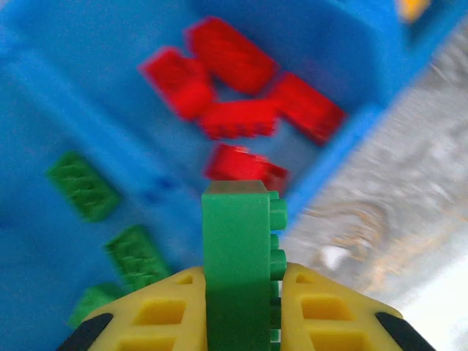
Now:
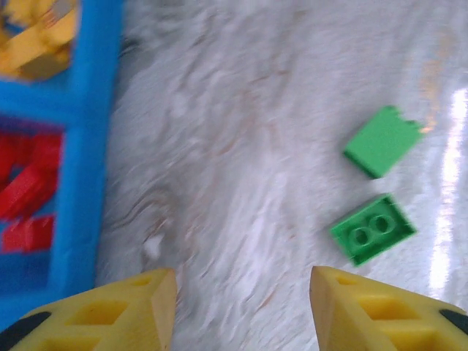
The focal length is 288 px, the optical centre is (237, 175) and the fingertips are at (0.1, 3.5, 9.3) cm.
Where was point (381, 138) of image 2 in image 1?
out of view
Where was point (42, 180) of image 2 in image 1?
[270, 121]
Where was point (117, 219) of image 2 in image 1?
[312, 205]
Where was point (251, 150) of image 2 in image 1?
out of view
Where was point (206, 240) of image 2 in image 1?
[394, 286]
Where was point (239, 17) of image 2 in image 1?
out of view
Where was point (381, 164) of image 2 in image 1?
out of view
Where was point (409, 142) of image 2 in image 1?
out of view
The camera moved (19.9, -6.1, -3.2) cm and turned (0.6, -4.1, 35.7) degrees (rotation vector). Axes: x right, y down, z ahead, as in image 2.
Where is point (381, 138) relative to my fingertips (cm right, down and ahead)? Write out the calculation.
Match in image 1: out of view, so can't triangulate
Estimated depth ≈ 19.1 cm
Right of the camera = (x − centre x) × depth ÷ focal length = (381 − 237) × 19.1 ÷ 288 = 9.6 cm
Down from the camera = (y − centre y) × depth ÷ focal length = (138 − 175) × 19.1 ÷ 288 = -2.5 cm
From the fingertips = (right, down, depth) − fingertips = (9.6, -2.5, 19.1) − (0.1, 3.5, 9.3) = (9.5, -6.0, 9.8) cm
Is that point where the fingertips would close? no
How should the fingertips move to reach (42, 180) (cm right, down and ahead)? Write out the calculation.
Match in image 1: (270, 121)
Lens distortion: small
With the camera's turn undone = (270, 121) rotated by (-0.6, 4.1, -35.7) degrees = (253, 108)
Shift in x = 253 − 42 = 211 px
Pixels from centre = 253 − 237 = 16 px
Depth = (focal length × move right − pixels from centre × move ahead) ÷ shift = (288 × 19.9 − 16 × (-3.2)) ÷ 211 = (5731.2 − (-51.2)) ÷ 211 = 5782.4 ÷ 211 = 27.4 cm
Right of the camera ≈ -18.9 cm
Down from the camera ≈ 0.5 cm
From the fingertips = (right, down, depth) − fingertips = (-18.9, 0.5, 27.4) − (0.1, 3.5, 9.3) = (-19.0, -3.0, 18.1) cm
Is that point where the fingertips would close? no
